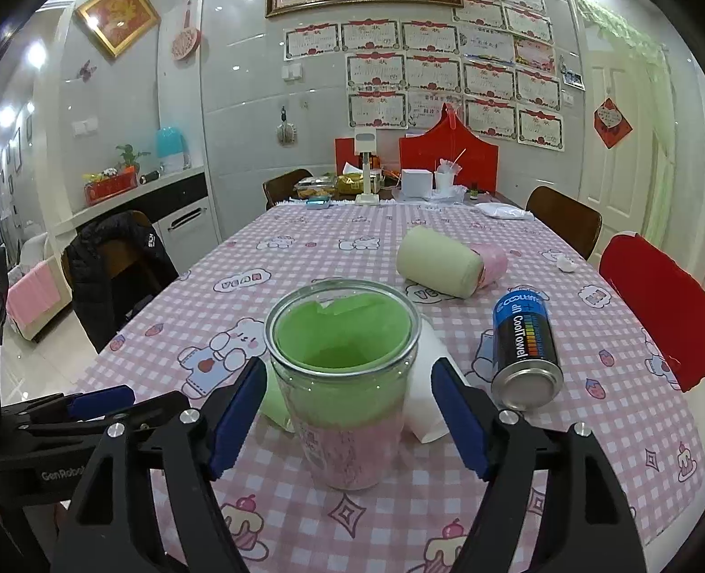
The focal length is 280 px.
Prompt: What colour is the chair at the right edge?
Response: Red

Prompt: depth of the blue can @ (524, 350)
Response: roughly 7.3 inches

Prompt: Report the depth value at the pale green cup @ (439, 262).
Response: roughly 13.5 inches

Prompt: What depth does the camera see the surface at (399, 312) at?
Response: roughly 5.0 inches

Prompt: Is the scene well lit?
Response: Yes, the room is brightly and fairly evenly lit.

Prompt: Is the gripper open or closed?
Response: The gripper is open, with its jaws spread apart.

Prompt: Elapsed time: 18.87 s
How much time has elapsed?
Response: The elapsed time is 18.87 s.

